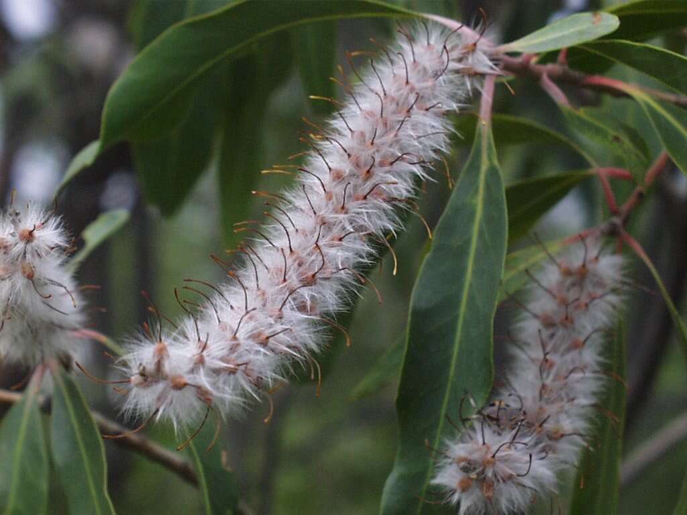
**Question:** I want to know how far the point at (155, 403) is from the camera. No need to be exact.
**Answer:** It's 26 centimetres away.

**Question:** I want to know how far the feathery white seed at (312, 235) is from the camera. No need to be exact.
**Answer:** It's 28 centimetres away.

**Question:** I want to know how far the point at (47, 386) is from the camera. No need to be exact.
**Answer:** It's 34 centimetres away.

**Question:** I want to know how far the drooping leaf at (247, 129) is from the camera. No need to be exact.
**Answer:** It's 41 centimetres away.

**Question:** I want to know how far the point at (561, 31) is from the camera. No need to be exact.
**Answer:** It's 29 centimetres away.

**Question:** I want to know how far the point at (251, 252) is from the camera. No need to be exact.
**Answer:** It's 28 centimetres away.

